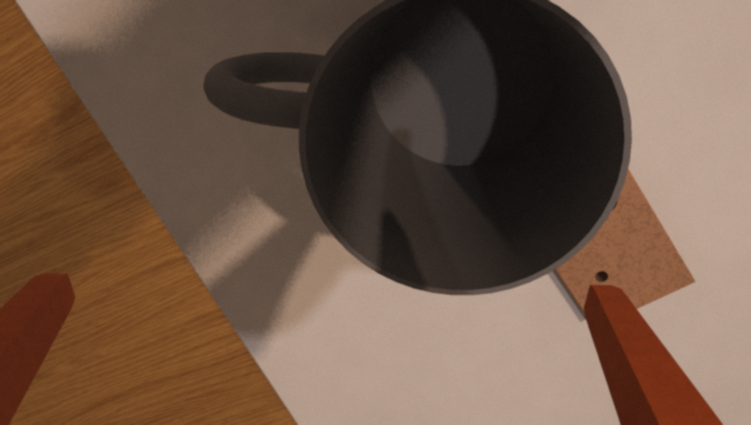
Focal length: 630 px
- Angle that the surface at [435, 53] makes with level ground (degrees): 0
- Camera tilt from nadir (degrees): 25
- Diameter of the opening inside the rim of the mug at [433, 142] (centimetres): 7.6
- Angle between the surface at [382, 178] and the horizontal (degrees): 86
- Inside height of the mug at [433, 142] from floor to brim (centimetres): 8.2
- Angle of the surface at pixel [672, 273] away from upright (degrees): 90
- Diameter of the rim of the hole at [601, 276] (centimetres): 0.5
